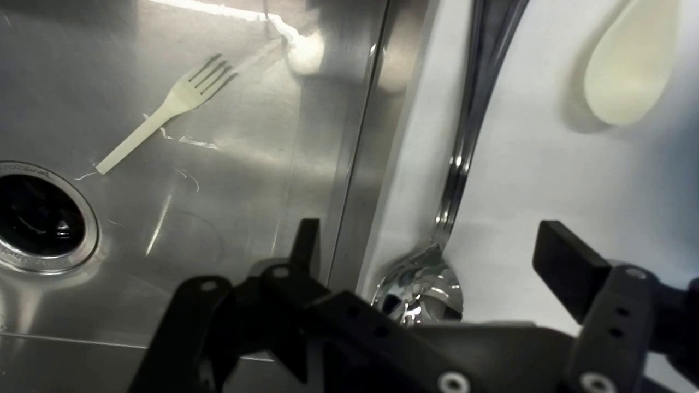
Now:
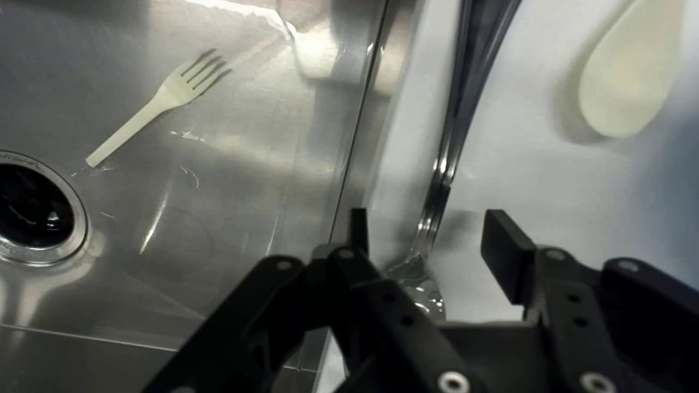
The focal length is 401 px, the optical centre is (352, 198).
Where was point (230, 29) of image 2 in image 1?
[235, 34]
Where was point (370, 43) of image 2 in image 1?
[372, 45]
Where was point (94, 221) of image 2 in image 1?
[104, 228]
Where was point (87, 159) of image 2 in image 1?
[97, 167]
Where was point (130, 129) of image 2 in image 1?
[140, 136]
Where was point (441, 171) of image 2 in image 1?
[457, 163]
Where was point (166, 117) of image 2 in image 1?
[174, 122]
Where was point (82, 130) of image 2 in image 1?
[91, 138]
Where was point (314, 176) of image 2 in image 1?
[321, 174]
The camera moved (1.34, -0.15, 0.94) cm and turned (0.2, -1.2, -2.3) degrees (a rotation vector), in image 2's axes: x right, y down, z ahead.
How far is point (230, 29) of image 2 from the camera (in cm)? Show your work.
Same point in image 1: (235, 34)
Lens distortion: small
Corrected for the turn = (235, 34) rotated by (-0.2, 1.2, 2.3) degrees = (251, 32)
Shift in x = 251 − 230 = 21 px
Pixels from centre = 251 − 352 = -101 px
Depth = (focal length × move right − pixels from centre × move ahead) / shift = (401 × 1.34 − (-101) × 0.94) / 21 = (537.34 − (-94.94)) / 21 = 632.28 / 21 = 30.1 cm
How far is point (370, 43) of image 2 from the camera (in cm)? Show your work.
Same point in image 1: (372, 45)
Lens distortion: small
Corrected for the turn = (372, 45) rotated by (-0.2, 1.2, 2.3) degrees = (386, 47)
Shift in x = 386 − 370 = 16 px
Pixels from centre = 386 − 352 = 34 px
Depth = (focal length × move right − pixels from centre × move ahead) / shift = (401 × 1.34 − 34 × 0.94) / 16 = (537.34 − 31.96) / 16 = 505.38 / 16 = 31.6 cm
